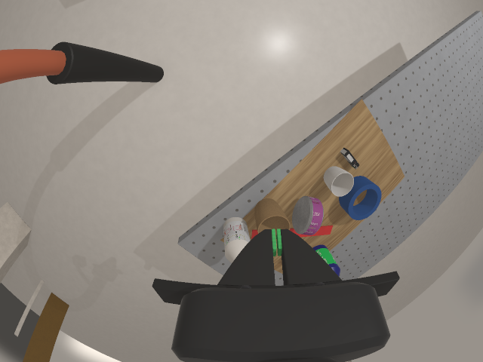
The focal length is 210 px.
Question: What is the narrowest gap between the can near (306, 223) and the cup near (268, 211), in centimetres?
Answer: about 3 cm

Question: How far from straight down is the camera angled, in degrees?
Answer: about 25 deg

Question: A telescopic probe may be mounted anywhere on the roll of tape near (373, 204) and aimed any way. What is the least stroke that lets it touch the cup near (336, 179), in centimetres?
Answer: about 2 cm

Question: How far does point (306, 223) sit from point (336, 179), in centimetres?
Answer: about 14 cm

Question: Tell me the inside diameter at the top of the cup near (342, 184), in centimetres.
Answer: about 6 cm

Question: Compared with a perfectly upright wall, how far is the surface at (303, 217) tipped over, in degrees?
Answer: about 0 deg

